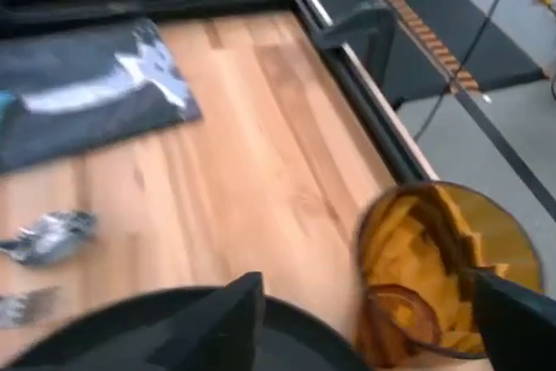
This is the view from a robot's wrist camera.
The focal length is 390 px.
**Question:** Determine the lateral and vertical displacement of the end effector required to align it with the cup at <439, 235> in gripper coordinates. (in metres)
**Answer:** 0.046m right, 0.029m down.

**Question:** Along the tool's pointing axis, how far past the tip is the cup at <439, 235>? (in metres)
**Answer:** ~0.104m.

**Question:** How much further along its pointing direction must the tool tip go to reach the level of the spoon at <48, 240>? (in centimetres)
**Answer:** ~15.1cm.

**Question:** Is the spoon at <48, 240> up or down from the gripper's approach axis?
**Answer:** Down.

